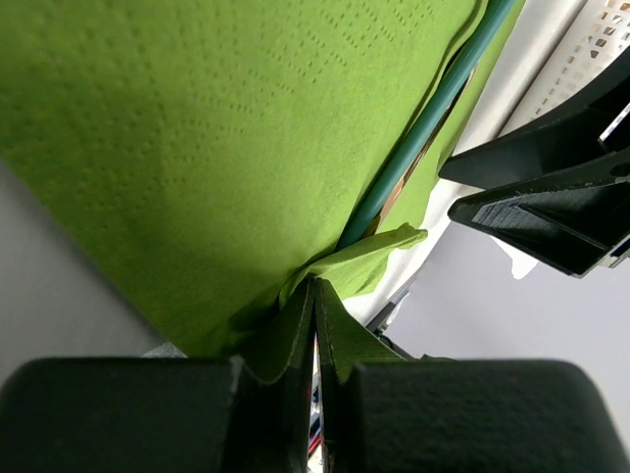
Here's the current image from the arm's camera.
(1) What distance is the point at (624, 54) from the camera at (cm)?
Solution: 22.2 centimeters
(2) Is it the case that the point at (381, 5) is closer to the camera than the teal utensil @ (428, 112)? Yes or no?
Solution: yes
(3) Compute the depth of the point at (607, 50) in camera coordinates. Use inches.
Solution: 14.5 inches
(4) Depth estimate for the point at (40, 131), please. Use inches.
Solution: 2.0 inches
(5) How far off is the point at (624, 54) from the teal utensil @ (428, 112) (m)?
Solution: 0.172 meters
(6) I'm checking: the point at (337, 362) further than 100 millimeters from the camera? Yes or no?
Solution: no
